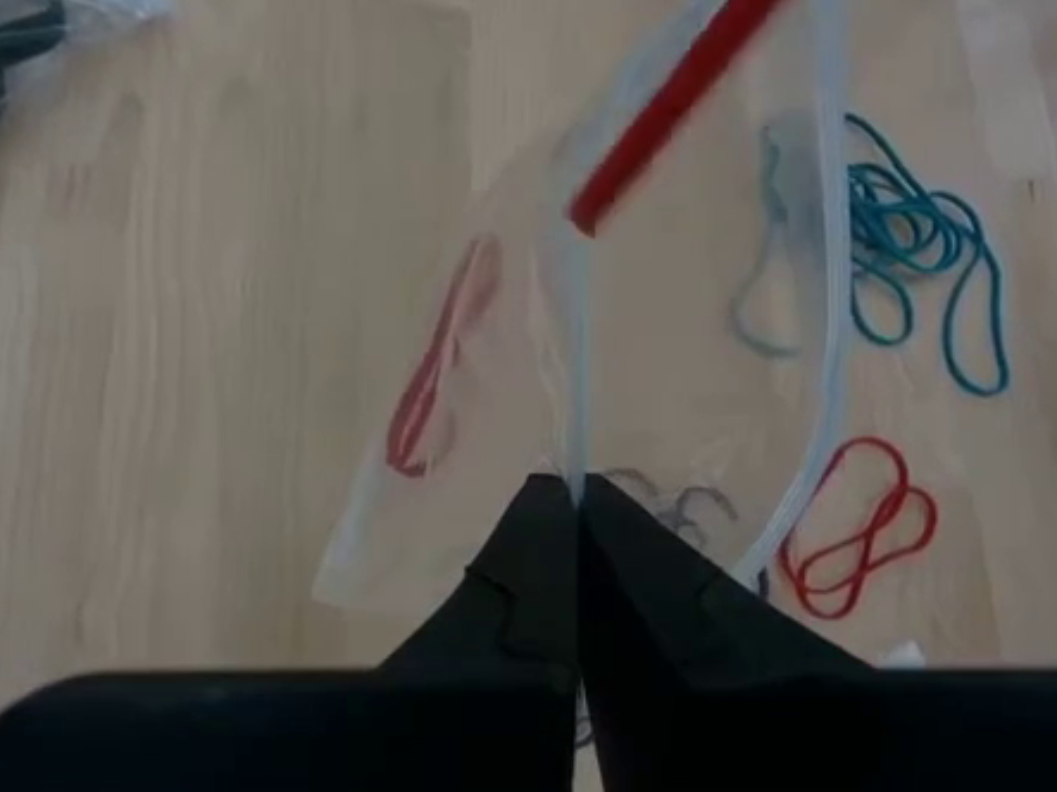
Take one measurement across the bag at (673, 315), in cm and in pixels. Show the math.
True span: about 16.9 cm
Edges: (467, 227), (839, 387)
Span in pixels = sqrt((839 - 467)^2 + (387 - 227)^2) = 405 px
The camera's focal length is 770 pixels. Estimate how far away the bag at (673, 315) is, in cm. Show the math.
Distance = focal length * true span / span in pixels = 770 * 16.9 / 405 = 32.1 cm
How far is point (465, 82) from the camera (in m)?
0.33
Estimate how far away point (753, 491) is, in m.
0.30
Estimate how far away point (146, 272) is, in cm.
27.9
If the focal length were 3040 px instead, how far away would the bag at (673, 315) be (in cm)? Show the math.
Distance = focal length * true span / span in pixels = 3040 * 16.9 / 405 = 126.9 cm
